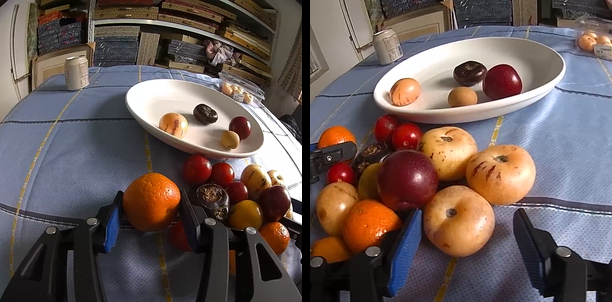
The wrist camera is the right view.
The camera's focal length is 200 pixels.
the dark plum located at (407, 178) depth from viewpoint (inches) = 4
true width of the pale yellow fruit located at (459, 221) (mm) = 41
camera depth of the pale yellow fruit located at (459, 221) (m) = 0.11
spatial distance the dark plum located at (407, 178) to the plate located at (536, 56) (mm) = 271
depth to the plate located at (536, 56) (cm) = 26
